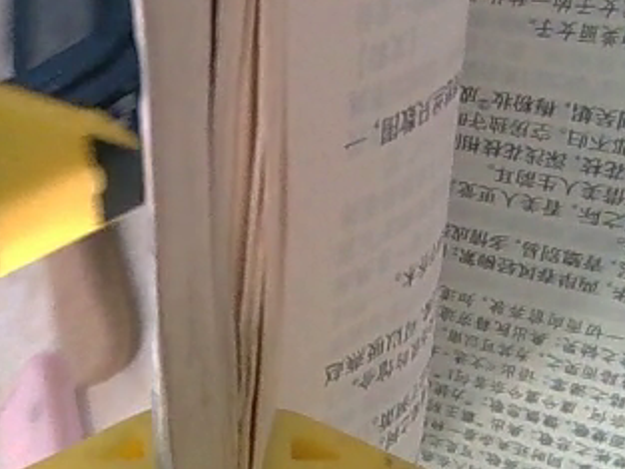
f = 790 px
How much extra depth does the spot at pixel <126, 30> have over the spot at pixel <186, 320>, in centimetres? Leave out the unit.
35.2

closer one? the spot at pixel <186, 238> / the spot at pixel <612, 304>
spot at pixel <186, 238>

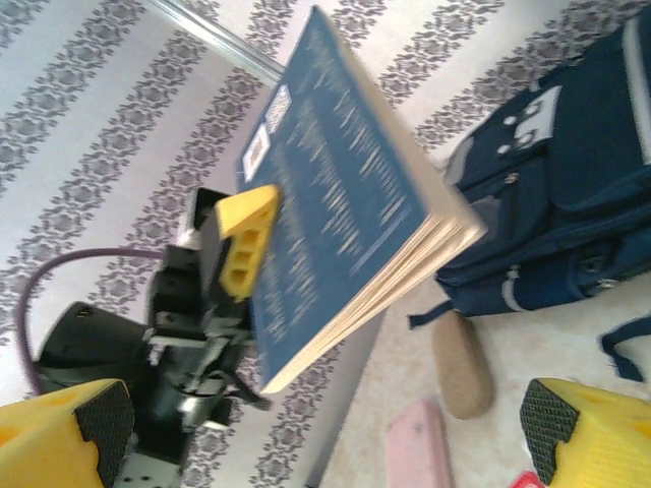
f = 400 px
How much extra depth does the spot at pixel <247, 349> have over the spot at pixel <346, 145>, in centimetres? Leave out the unit.
8.3

closer one? the spot at pixel <522, 172> / the spot at pixel <177, 306>
spot at pixel <177, 306>

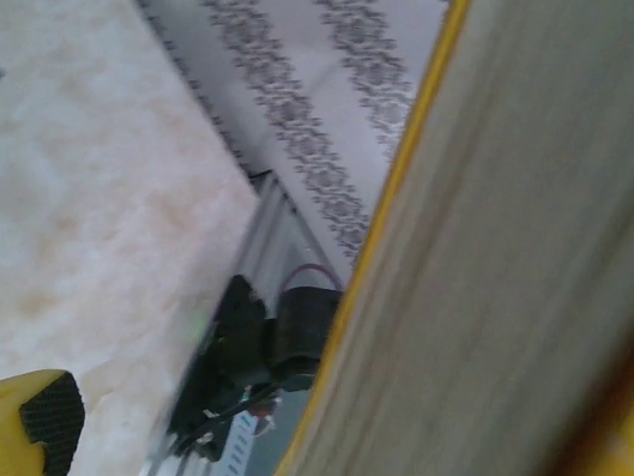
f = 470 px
How much extra depth does the spot at pixel <296, 133> have over the spot at pixel <180, 211>, in centimetres? Leave out the unit.
17.3

closer one? the spot at pixel <355, 180> / the spot at pixel <245, 380>
spot at pixel <245, 380>

